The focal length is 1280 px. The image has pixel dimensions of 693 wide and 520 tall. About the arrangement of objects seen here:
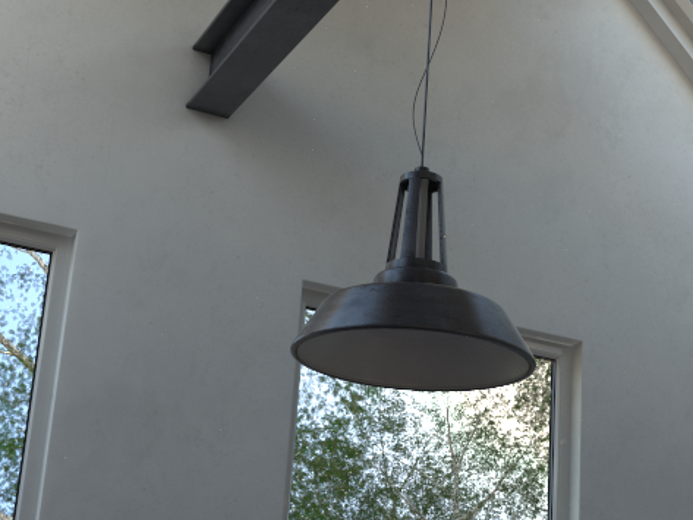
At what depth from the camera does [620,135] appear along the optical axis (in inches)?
178

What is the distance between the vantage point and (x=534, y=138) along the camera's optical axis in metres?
4.36

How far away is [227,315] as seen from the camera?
12.1ft

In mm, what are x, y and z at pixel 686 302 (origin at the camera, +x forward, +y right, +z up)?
(4444, 1125, -146)

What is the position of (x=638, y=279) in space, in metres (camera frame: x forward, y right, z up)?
(4.38, 0.95, -0.07)

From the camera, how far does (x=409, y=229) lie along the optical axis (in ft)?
7.63

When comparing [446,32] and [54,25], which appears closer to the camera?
[54,25]

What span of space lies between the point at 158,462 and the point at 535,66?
6.31 feet

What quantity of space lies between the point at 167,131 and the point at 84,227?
41 cm

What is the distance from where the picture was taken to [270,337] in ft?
12.3

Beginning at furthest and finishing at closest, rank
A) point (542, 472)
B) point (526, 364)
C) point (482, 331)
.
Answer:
point (542, 472)
point (526, 364)
point (482, 331)

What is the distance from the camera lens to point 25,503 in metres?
3.35

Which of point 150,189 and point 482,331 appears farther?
point 150,189

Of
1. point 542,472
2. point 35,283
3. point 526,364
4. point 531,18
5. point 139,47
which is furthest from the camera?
point 531,18

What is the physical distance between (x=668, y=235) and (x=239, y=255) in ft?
5.16

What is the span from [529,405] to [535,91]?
1.06 meters

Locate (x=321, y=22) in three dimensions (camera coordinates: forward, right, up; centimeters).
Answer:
(412, -8, 75)

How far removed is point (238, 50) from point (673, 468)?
1.96 m

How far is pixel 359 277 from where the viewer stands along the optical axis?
12.9 feet

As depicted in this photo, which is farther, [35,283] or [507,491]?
[507,491]

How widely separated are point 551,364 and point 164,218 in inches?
54.1

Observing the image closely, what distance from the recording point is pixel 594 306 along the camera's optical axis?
4.27 m

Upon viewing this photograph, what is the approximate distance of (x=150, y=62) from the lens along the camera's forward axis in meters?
3.81
